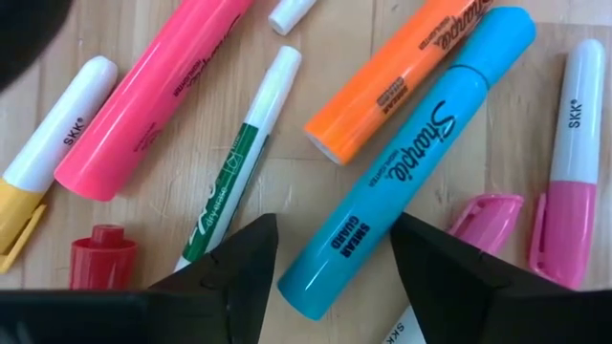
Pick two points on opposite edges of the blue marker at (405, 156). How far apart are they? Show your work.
Actual size ≈ 1.5 cm
Edges: (389, 143), (429, 174)
Size in pixels = √((429 − 389)² + (174 − 143)²) = 51 px
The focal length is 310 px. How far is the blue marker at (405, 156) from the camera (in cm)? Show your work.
Depth = focal length × actual size ÷ size in pixels = 310 × 1.5 ÷ 51 = 9.1 cm
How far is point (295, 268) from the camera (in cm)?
9.5
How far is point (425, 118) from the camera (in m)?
0.095
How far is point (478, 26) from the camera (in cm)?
10.2
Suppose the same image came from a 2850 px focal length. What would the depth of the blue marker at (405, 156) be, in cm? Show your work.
Depth = focal length × actual size ÷ size in pixels = 2850 × 1.5 ÷ 51 = 83.8 cm
